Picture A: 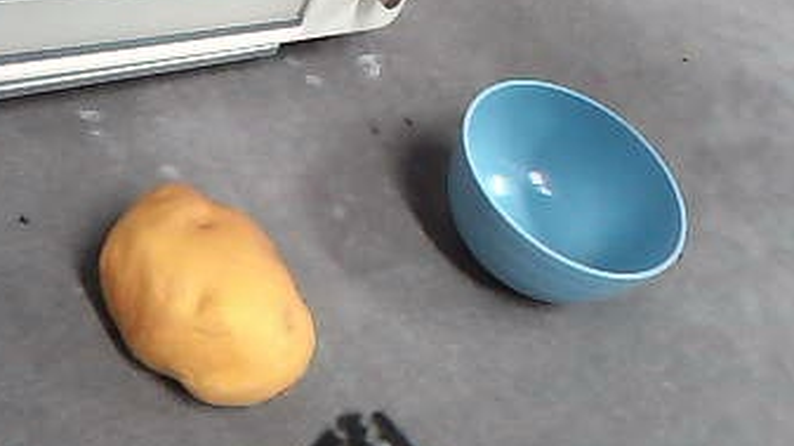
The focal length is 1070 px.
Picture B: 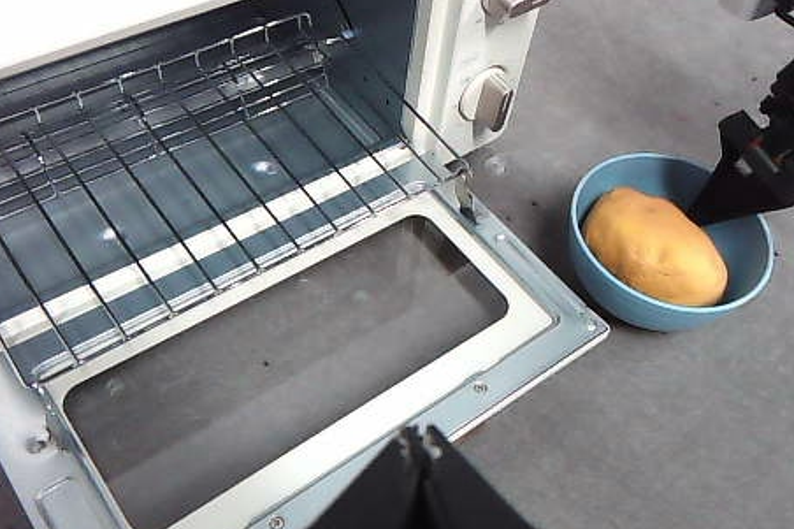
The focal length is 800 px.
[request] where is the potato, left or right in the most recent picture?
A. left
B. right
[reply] B.
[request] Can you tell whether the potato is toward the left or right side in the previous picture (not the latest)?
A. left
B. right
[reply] A.
